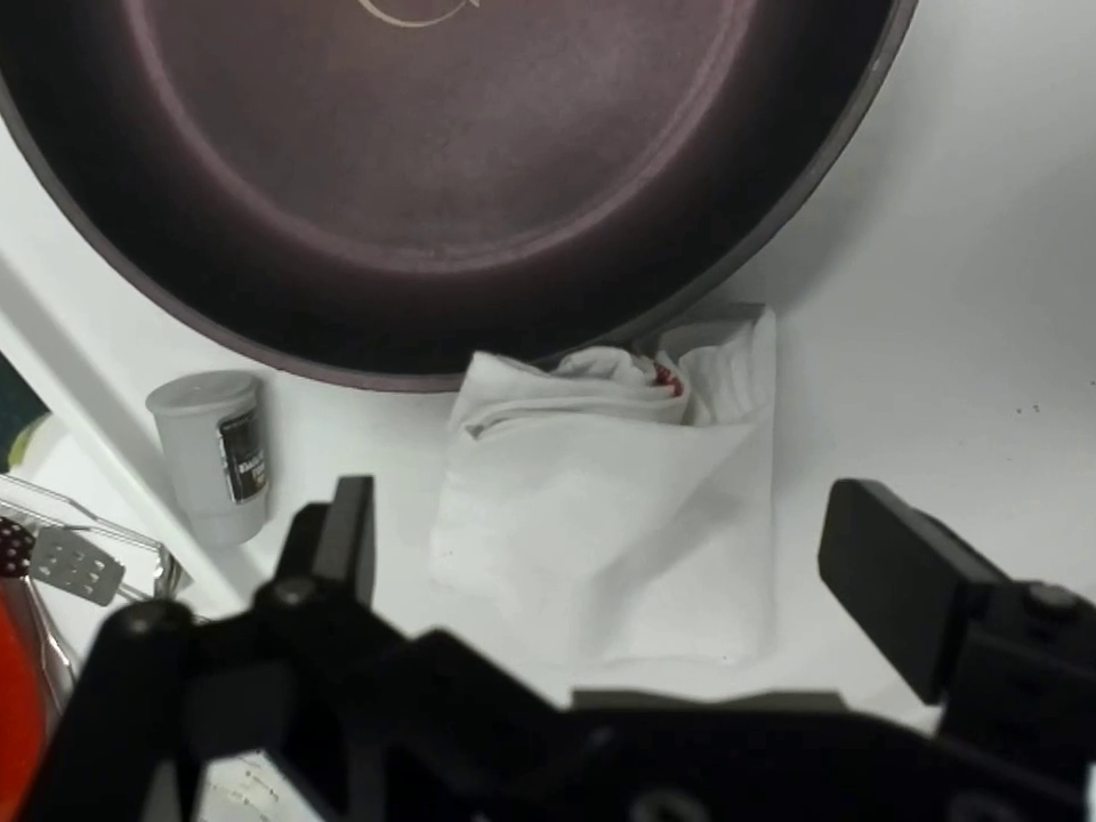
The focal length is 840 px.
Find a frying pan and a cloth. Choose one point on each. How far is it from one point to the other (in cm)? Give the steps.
Frying pan: at (399, 184), depth ≈ 33.5 cm
Cloth: at (602, 529), depth ≈ 28.5 cm
Gap in the image plane ≈ 14.9 cm
Depth gap = 33.5 - 28.5 = 5.0 cm
Straight-line distance = sqrt(gap in the image plane^2 + depth gap^2) = sqrt(14.9^2 + 5.0^2) = 15.7 cm
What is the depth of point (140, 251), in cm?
31.4
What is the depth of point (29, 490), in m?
0.413
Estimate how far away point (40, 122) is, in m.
0.309
